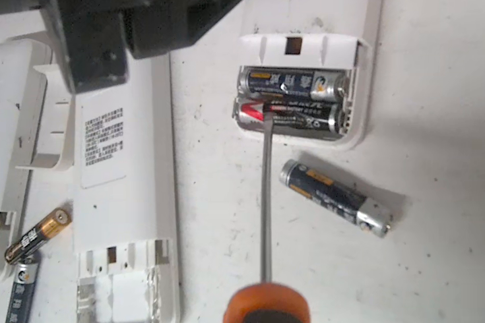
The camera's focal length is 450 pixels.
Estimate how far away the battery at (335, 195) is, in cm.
15.5
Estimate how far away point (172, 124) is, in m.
0.206
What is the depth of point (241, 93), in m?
0.176
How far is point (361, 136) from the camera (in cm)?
16.2
